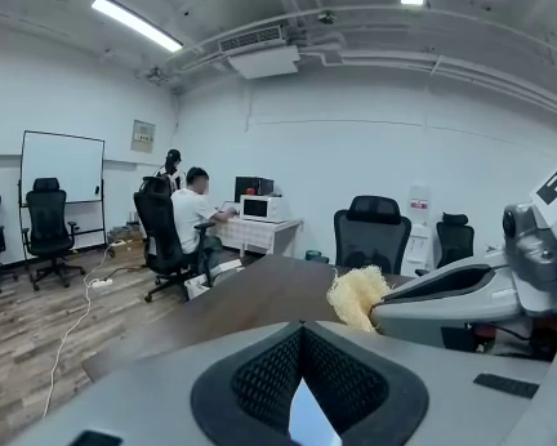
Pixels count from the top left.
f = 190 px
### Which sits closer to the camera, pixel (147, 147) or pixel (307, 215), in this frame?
Pixel (307, 215).

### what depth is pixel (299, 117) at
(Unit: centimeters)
About 285 cm.

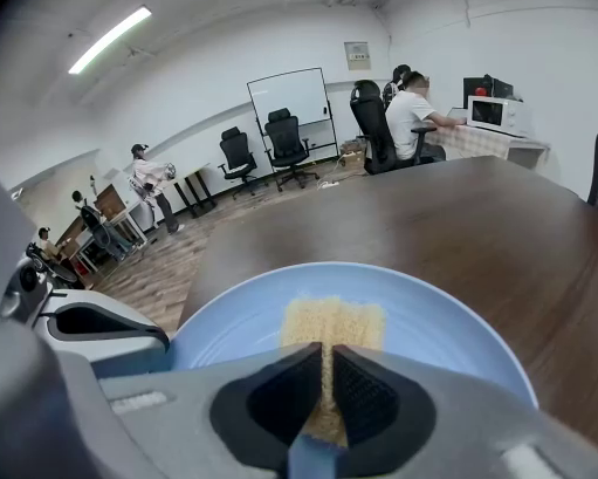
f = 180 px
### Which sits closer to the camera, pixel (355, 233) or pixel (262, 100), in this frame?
Pixel (355, 233).

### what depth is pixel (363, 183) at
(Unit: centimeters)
About 34 cm.

